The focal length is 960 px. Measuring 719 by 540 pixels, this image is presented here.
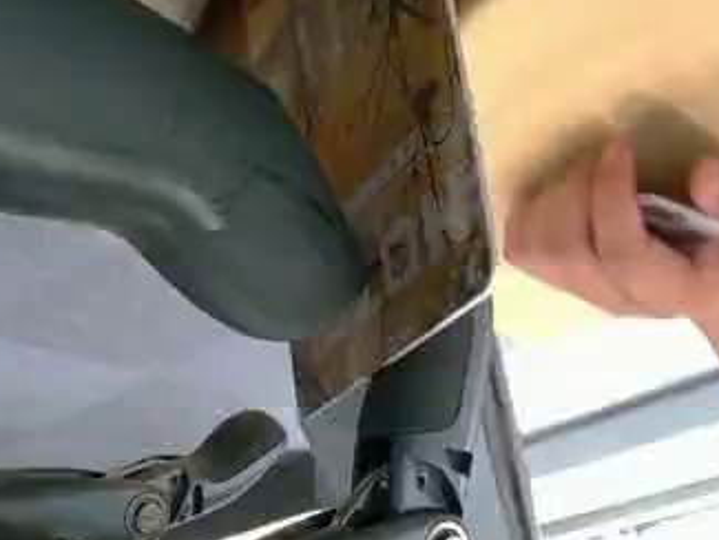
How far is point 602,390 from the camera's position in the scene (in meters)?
3.051

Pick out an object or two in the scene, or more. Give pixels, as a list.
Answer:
- card (374, 138)

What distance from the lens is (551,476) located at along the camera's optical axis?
3.450 m

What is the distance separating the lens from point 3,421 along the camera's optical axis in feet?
8.303

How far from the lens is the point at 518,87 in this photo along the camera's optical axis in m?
0.379

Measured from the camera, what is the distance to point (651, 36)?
363 mm

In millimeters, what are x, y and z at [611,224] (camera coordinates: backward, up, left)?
(-401, 18, -105)

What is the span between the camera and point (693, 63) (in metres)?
0.383

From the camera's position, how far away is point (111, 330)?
2.158m

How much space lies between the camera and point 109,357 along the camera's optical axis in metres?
2.280
